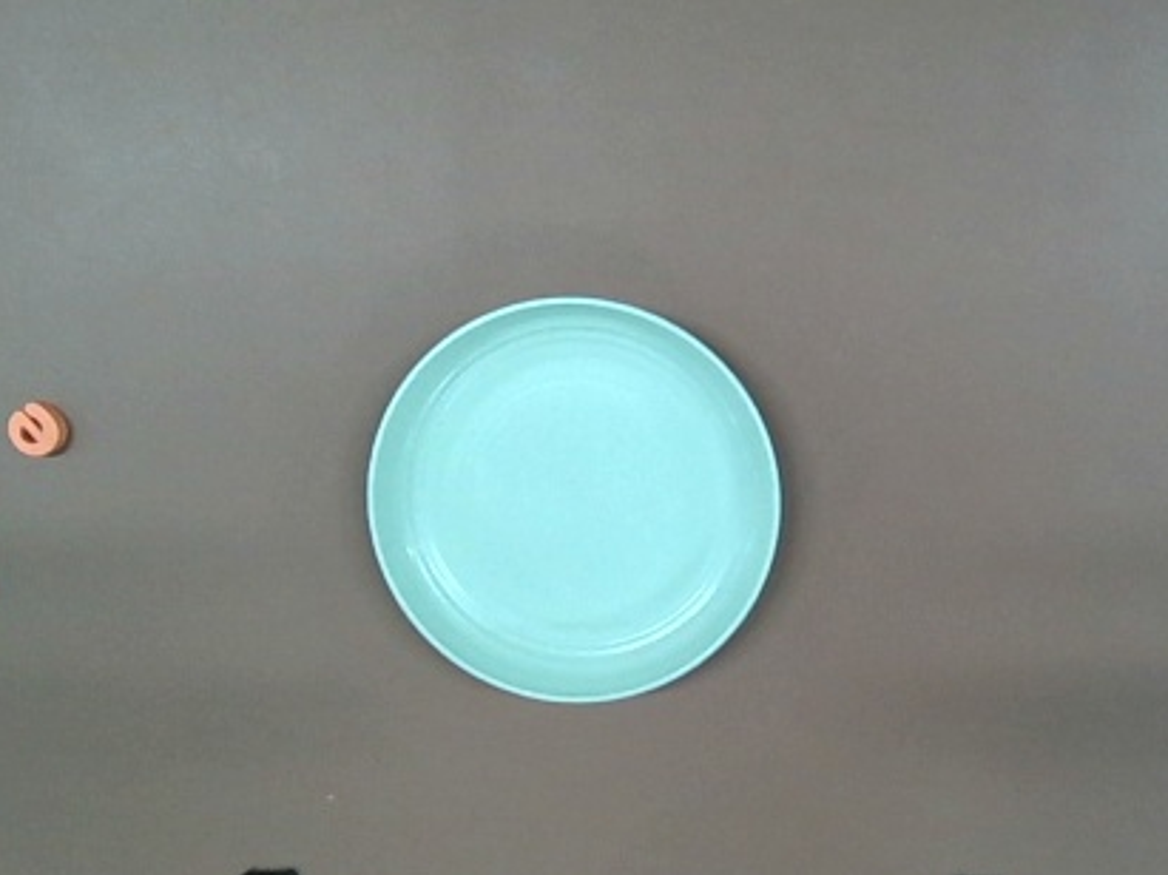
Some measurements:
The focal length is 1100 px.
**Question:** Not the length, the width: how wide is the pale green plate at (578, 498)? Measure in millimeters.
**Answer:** Around 201 mm, I'd say.

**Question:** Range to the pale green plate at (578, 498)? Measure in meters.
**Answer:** It's 0.549 m away.

